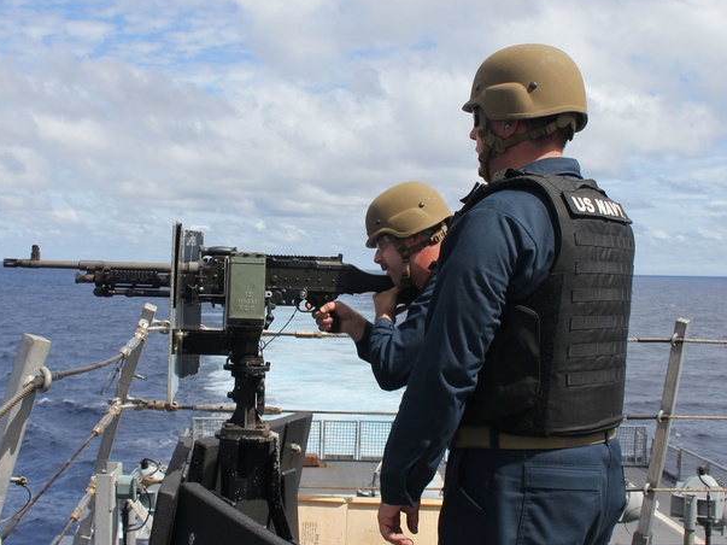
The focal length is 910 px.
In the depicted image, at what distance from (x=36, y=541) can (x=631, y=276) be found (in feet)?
47.6

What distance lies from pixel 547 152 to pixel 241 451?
152cm

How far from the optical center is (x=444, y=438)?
6.64ft

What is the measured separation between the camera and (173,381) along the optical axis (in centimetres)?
357

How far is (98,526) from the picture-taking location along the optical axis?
4081 millimetres

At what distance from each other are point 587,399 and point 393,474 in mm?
500

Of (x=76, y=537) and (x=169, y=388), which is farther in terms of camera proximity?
(x=76, y=537)

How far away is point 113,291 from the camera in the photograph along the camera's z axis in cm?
440

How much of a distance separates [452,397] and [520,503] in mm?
304

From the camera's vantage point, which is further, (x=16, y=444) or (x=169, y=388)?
(x=169, y=388)

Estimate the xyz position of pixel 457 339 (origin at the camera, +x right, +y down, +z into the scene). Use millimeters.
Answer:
(207, 147, 2017)

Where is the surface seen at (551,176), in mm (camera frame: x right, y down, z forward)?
(459, -235, 2218)

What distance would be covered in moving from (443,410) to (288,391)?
20.2 meters

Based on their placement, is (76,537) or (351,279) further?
(76,537)

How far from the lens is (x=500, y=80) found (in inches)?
91.2

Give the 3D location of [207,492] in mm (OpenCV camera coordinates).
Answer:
(-320, 451, 1878)

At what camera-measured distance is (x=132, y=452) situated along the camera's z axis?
65.6 ft

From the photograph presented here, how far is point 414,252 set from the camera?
11.1 feet

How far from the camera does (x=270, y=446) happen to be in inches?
125

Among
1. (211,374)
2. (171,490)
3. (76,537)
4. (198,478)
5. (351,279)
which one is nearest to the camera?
(171,490)

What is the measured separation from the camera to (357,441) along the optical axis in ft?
54.5

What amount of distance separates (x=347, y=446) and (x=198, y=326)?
14429 mm

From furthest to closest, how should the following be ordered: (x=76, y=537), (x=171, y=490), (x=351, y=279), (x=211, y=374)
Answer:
(x=211, y=374), (x=76, y=537), (x=351, y=279), (x=171, y=490)
